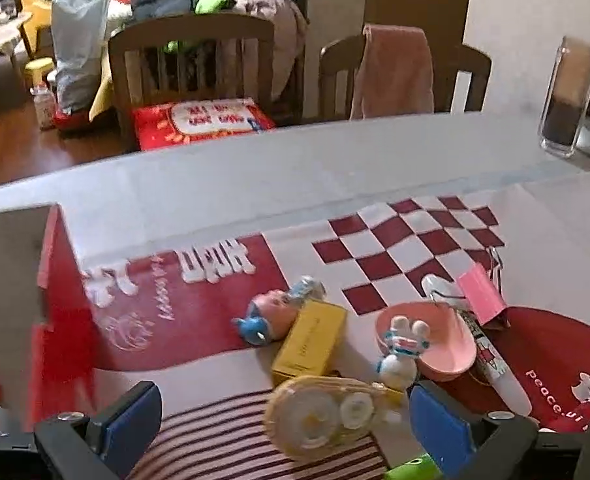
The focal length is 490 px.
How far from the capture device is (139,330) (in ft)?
1.144

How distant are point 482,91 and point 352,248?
34.17 inches

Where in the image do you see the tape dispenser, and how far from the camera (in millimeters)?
[325,415], 267 millimeters

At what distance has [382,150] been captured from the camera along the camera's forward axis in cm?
60.3

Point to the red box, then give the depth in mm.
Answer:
[57, 294], 250 mm

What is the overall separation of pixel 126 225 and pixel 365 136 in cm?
33.3

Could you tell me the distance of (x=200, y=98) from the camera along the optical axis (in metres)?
1.753

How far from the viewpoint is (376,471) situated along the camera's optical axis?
265 mm

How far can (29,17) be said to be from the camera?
3091 mm

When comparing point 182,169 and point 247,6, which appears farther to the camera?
point 247,6

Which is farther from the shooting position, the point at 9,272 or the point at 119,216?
the point at 119,216

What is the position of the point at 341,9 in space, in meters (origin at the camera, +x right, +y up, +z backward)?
(0.214, 1.052, -2.055)

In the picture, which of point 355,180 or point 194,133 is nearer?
point 355,180

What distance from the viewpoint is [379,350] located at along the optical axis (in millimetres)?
343

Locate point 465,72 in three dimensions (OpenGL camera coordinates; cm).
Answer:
(42.1, 42.0, -112.0)

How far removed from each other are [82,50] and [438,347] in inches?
92.38

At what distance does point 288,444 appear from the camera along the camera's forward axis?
0.845ft

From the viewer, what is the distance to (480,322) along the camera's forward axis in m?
0.341

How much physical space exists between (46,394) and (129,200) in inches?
12.88
